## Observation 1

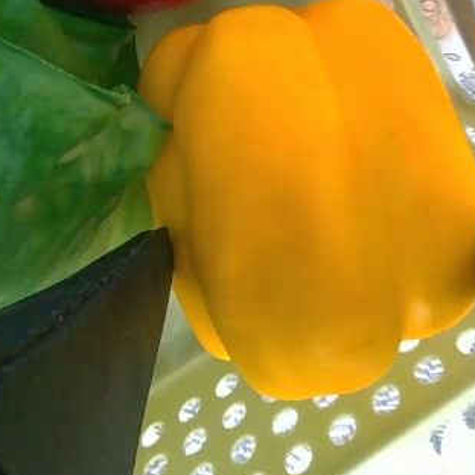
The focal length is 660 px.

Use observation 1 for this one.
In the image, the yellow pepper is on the right.
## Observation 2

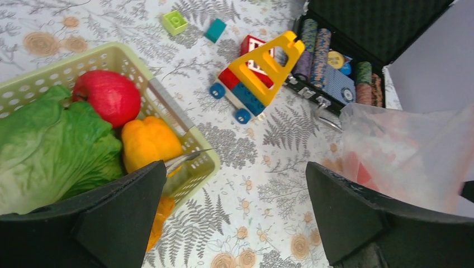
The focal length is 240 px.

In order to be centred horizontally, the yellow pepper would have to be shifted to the right.
